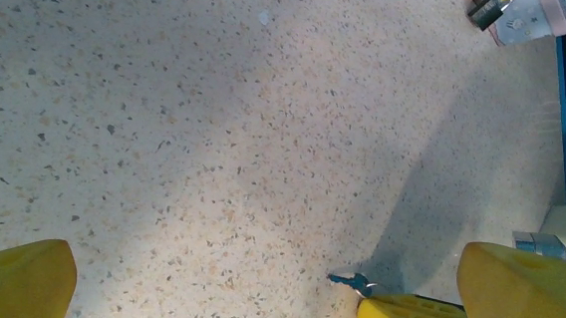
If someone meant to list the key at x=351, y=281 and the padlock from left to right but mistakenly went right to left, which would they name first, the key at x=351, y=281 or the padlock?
The padlock

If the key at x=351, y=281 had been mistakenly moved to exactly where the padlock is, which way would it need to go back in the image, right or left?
Left

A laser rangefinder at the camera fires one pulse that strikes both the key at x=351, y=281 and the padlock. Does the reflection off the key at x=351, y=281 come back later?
No

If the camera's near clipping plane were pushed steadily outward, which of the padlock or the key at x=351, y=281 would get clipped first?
The key

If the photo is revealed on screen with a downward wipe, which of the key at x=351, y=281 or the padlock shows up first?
The padlock

